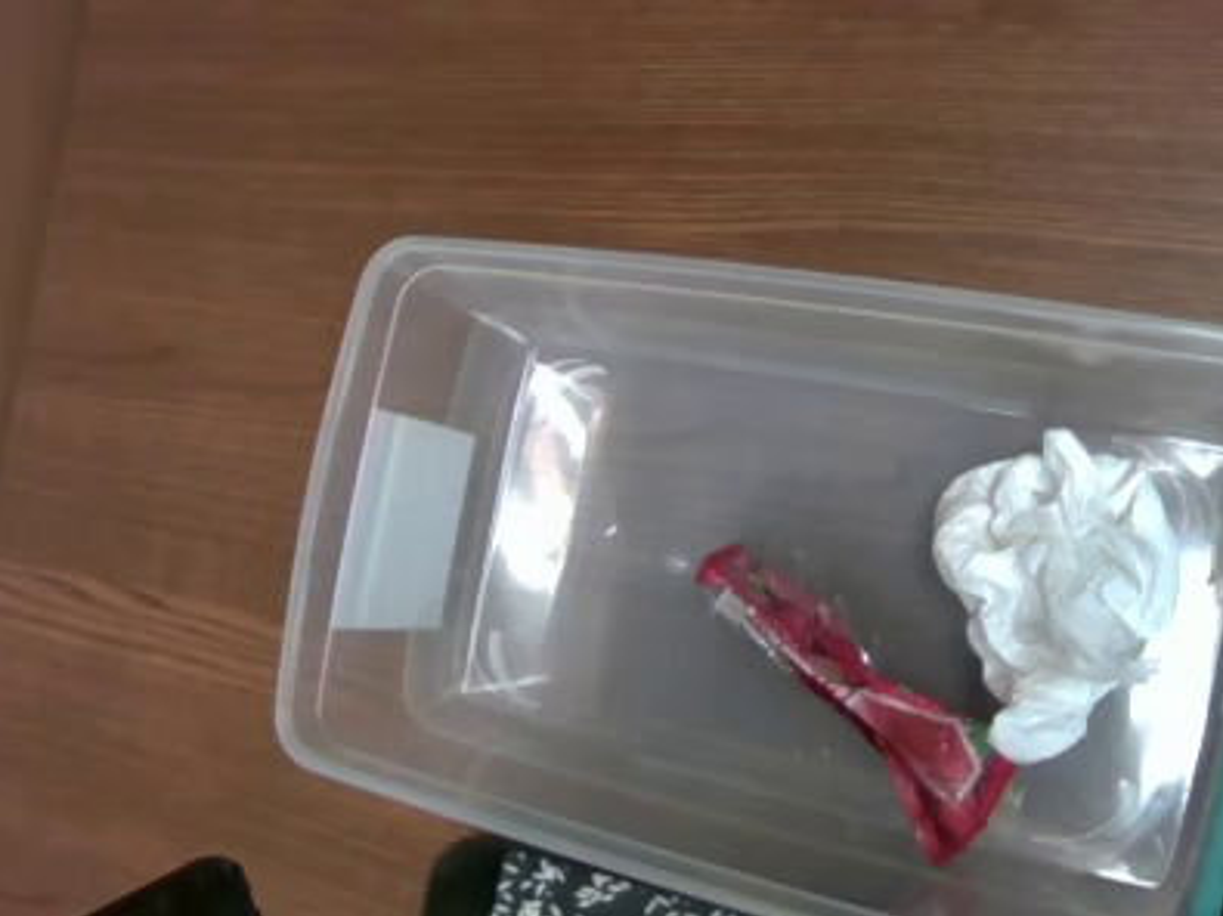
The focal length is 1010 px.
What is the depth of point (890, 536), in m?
0.389
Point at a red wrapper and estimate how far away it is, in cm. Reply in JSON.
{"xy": [948, 775], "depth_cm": 35.3}
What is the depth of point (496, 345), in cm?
41.2
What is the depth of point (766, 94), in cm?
42.0
